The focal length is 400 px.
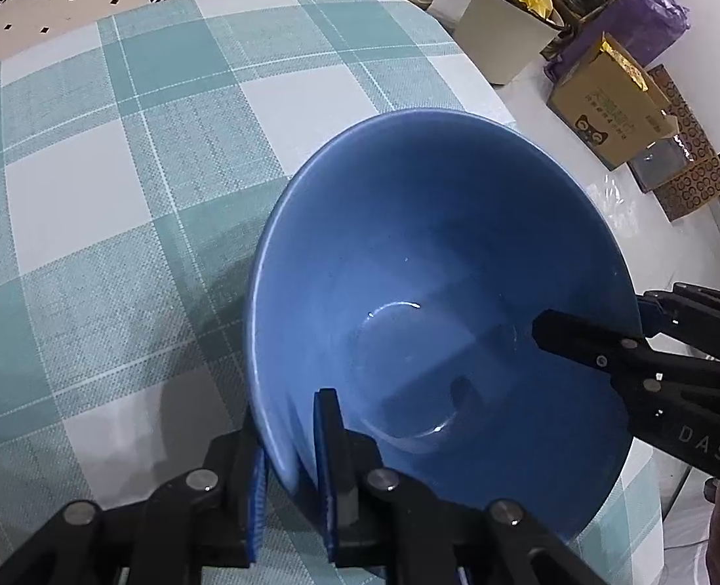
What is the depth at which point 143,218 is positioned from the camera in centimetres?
17.5

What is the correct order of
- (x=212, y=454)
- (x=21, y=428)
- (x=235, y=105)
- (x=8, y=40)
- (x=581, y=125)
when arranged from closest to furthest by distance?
1. (x=212, y=454)
2. (x=21, y=428)
3. (x=235, y=105)
4. (x=8, y=40)
5. (x=581, y=125)

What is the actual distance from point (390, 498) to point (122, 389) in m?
0.138

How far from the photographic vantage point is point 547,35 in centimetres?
76.2

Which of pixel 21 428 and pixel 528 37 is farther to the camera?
pixel 528 37

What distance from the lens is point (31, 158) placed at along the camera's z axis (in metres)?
0.160

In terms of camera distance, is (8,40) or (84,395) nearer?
(84,395)

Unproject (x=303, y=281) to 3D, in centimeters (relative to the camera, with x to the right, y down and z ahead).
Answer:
(-1.9, -0.4, 13.8)

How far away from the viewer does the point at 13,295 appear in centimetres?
14.3

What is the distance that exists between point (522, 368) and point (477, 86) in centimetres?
21.9

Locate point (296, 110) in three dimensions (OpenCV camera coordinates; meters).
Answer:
(-0.035, -0.108, 0.220)

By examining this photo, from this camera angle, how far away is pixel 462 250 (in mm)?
194

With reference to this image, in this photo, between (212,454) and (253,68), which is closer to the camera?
(212,454)

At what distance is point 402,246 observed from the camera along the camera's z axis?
18.5 centimetres

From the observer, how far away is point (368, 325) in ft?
0.601

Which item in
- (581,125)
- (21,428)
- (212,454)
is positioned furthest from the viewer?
(581,125)

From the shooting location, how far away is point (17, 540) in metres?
0.112

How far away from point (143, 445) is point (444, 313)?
0.508 feet

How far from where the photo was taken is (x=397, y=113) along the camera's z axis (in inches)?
5.31

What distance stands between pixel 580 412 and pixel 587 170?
1.156 meters

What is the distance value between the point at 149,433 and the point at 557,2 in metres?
1.542

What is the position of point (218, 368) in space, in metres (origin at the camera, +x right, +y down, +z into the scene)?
(-0.063, 0.034, 0.171)

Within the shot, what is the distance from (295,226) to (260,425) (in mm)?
58
